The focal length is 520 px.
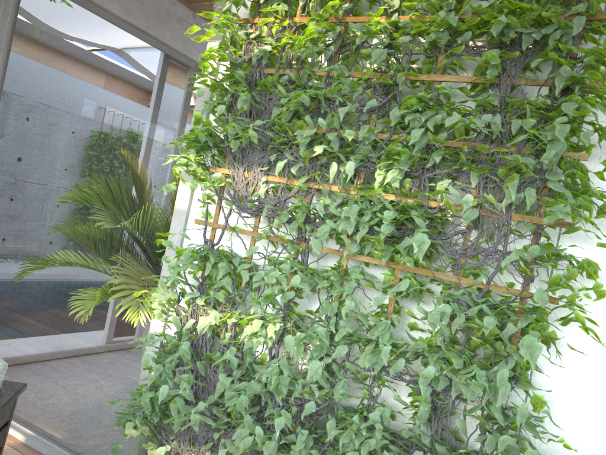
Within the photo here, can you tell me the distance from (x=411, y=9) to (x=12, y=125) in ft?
8.06

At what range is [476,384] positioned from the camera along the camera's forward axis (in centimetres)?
153

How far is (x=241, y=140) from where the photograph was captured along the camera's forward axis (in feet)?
6.86

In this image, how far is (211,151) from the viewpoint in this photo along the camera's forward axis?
7.12ft

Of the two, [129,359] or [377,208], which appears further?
[129,359]

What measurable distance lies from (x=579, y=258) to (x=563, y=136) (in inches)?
16.2

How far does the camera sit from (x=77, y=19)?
2.92 m

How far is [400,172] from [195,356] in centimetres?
109

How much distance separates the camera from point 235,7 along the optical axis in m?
2.27

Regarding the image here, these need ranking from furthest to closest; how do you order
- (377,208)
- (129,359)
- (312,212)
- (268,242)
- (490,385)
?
(129,359) > (268,242) > (312,212) > (377,208) > (490,385)

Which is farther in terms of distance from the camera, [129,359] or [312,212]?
[129,359]

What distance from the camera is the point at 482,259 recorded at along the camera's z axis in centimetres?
164

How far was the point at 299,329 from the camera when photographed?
1864mm

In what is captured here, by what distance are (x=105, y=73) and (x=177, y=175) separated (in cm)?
96

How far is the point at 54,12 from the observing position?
3.02 m

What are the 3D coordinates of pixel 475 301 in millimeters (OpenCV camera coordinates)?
(540, 232, 1642)

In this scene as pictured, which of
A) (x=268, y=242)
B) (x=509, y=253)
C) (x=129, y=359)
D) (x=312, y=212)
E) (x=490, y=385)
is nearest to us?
(x=490, y=385)

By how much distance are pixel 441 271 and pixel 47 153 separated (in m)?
2.31

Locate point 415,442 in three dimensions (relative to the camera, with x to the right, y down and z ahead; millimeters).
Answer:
(357, 683, 1672)

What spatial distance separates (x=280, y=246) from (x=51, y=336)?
1467 mm

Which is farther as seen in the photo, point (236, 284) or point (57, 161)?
point (57, 161)

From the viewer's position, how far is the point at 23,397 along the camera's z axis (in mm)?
2831

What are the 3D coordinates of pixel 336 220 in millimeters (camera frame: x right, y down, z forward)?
(116, -26, 1821)
